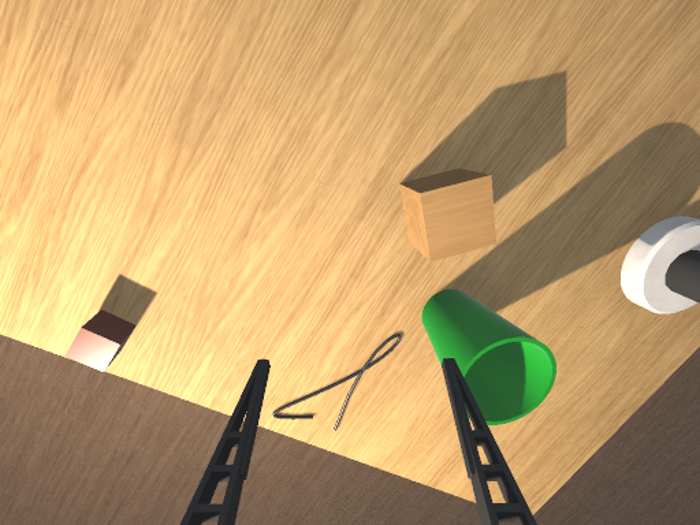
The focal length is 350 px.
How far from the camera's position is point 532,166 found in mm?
275

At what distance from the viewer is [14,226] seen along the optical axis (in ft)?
0.773

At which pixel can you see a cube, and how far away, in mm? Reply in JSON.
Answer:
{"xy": [449, 212], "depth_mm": 227}

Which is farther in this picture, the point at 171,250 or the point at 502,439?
the point at 502,439

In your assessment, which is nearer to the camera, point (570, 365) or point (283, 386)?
point (283, 386)

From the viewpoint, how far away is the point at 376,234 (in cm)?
27.5

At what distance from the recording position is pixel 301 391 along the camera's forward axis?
317mm

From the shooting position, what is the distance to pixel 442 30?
0.233m

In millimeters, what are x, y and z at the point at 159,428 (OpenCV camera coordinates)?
(-689, 600, 1249)

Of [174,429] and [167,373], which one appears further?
[174,429]

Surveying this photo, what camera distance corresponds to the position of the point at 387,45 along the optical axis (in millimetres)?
231

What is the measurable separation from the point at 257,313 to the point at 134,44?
19.8 centimetres

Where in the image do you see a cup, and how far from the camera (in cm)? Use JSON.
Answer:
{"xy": [501, 369], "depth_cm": 26.5}

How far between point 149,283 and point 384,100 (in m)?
0.220

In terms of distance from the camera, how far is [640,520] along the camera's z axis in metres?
1.908

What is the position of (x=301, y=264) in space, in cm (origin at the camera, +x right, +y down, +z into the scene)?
(-3.9, 0.2, 27.5)

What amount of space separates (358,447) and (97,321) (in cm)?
26.0

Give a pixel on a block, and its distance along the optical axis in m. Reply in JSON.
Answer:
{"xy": [100, 341], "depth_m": 0.244}

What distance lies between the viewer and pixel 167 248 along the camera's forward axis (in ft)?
0.838

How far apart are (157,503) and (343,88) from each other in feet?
5.686
